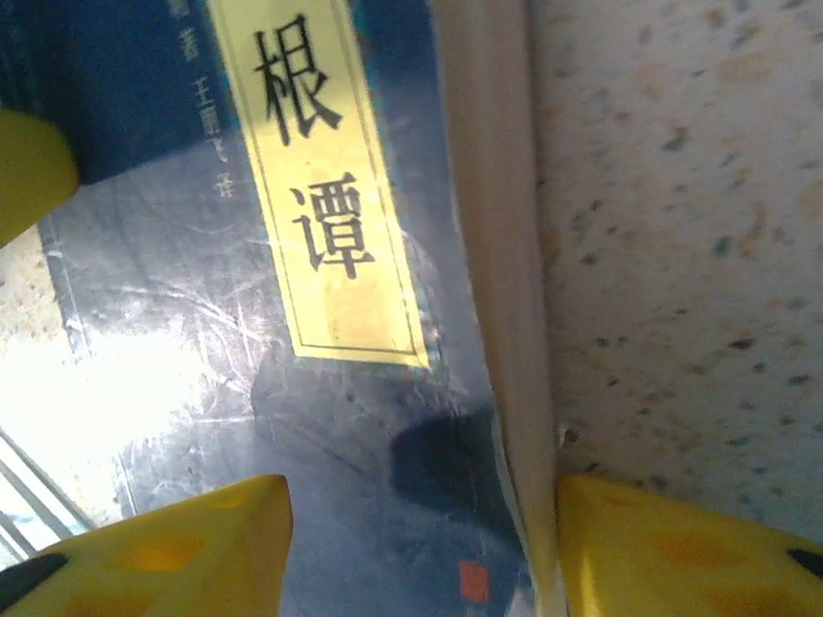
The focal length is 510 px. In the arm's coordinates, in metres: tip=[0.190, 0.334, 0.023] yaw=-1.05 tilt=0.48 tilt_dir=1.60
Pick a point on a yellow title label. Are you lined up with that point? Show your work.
Yellow title label: at (292, 61)
Spot straight below the gripper: (434, 482)
Gap right in the image ≈ -0.022 m
Gap up in the image ≈ 0.077 m
Image right, in the arm's axes = (cos(yaw), sin(yaw)) = (cos(-1.05), sin(-1.05)) = (0.498, -0.867)
Image up, in the arm's axes = (-sin(yaw), cos(yaw)) = (0.867, 0.498)
Move = gap right × image right + gap up × image up = -0.022 × (0.498, -0.867) + 0.077 × (0.867, 0.498) = (0.056, 0.057) m
New position = tip + move = (0.190, 0.334) + (0.056, 0.057) = (0.246, 0.391) m
Distance to move = √(0.056² + 0.057²) = 0.080 m
Lined up (within 0.02 m)? 0.080 ≥ 0.02, so no
